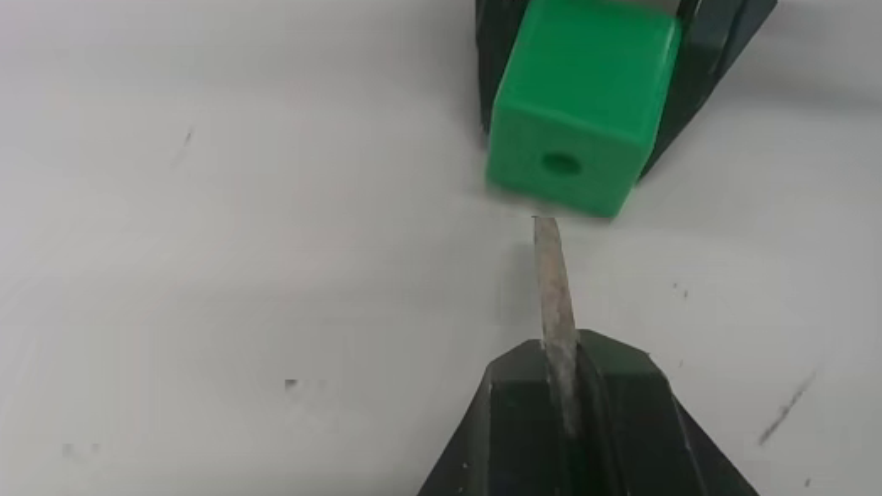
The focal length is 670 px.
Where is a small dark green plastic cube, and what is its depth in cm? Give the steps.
Pixel: (586, 83)
Edge pixels: (553, 202), (606, 1)
Apparent size = √((606 − 553)² + (202 − 1)²) = 208 px
Actual size ≈ 4.1 cm
Distance from the camera = focal length × actual size / apparent size = 670 × 4.1 / 208 = 13.2 cm
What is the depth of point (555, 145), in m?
0.125
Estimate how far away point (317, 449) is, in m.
0.117
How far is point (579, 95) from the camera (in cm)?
12.1
